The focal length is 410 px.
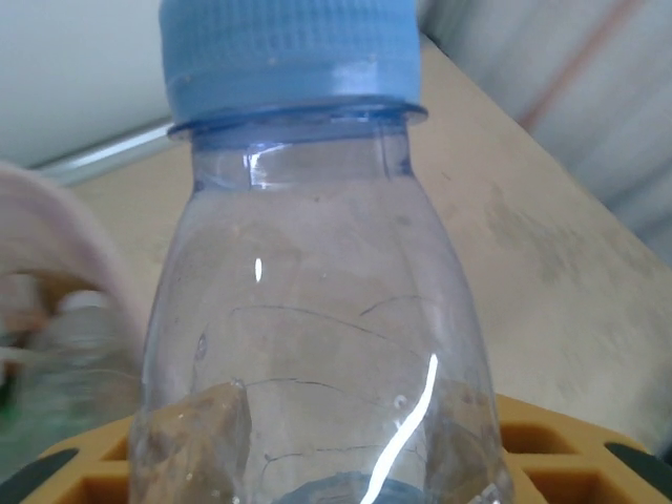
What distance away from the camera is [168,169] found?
56.1 cm

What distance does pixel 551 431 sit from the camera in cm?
6.8

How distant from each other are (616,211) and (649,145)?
0.442ft

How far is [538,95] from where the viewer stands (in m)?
0.767

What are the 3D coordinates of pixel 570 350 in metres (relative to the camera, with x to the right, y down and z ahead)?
(0.328, 0.138, 0.557)

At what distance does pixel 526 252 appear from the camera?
0.619 meters

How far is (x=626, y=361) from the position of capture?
56.6 centimetres

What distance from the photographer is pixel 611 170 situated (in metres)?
0.728

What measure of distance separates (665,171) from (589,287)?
24.9 cm

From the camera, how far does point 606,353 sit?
1.857 feet

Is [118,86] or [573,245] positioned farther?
[573,245]

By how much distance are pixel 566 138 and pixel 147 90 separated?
0.731 metres

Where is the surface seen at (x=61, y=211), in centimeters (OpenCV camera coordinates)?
(-12.9, -1.8, 19.3)

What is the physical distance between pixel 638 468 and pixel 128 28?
0.619 meters

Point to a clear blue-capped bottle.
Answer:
[315, 336]

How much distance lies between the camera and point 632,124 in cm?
67.0

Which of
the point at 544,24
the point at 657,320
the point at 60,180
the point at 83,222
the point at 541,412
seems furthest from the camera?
the point at 544,24

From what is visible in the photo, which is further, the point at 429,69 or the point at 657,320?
the point at 429,69
